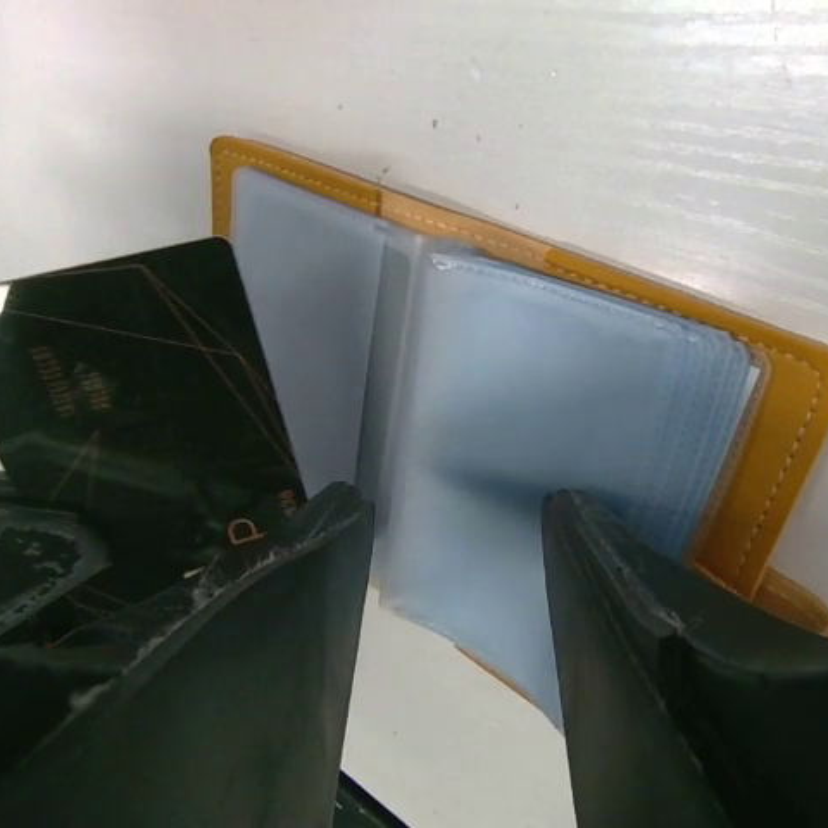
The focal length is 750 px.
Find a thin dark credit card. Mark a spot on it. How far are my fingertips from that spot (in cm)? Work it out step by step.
Where the fingertips would meet: pixel (456, 502), depth ≈ 14.9 cm
Thin dark credit card: pixel (106, 352), depth ≈ 14.1 cm
Ahead = object depth − fingertip depth = 14.1 − 14.9 = -0.8 cm
Right of the fingertips ≈ -6.6 cm
Down from the fingertips ≈ -2.9 cm
Straight-line distance = √(ahead² + right² + down²) = √((-0.8)² + (-6.6)² + (-2.9)²) = 7.3 cm
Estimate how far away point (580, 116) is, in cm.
13.6
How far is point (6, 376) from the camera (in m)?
0.138
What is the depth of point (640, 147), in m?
0.130
